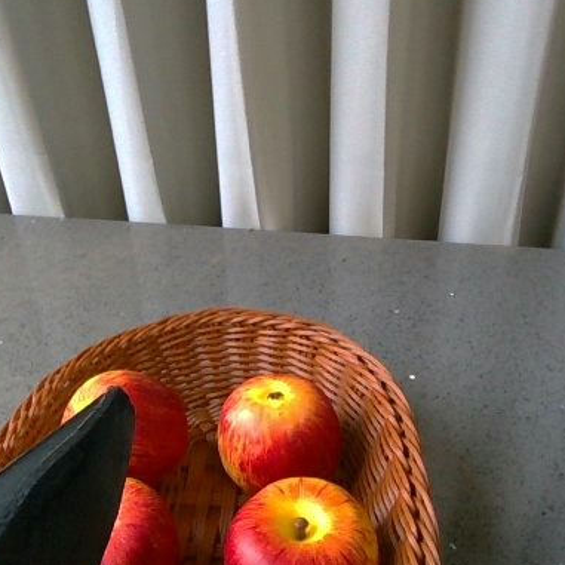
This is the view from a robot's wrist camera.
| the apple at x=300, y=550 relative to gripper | left 1.4 centimeters, down 15.5 centimeters, forward 8.4 centimeters |
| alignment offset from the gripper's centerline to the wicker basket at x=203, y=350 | left 8.7 centimeters, down 18.5 centimeters |
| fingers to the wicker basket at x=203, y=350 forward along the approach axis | 26.8 centimeters |
